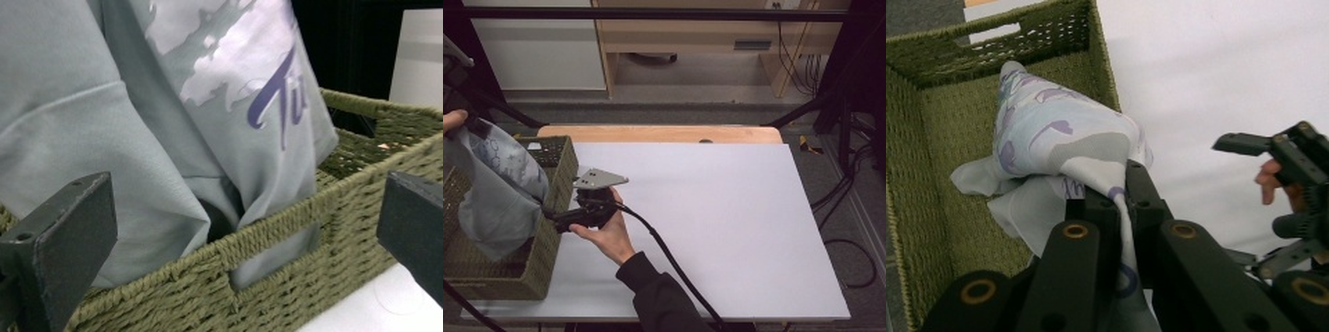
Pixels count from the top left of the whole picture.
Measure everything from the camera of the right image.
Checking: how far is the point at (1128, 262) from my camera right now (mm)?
82 millimetres
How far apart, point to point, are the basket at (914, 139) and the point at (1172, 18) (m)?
0.393 metres
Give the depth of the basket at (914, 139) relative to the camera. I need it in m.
0.358 metres
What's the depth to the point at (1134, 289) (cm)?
8.1 centimetres
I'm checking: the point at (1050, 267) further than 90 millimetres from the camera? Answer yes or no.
No
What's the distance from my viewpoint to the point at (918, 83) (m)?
0.388 metres
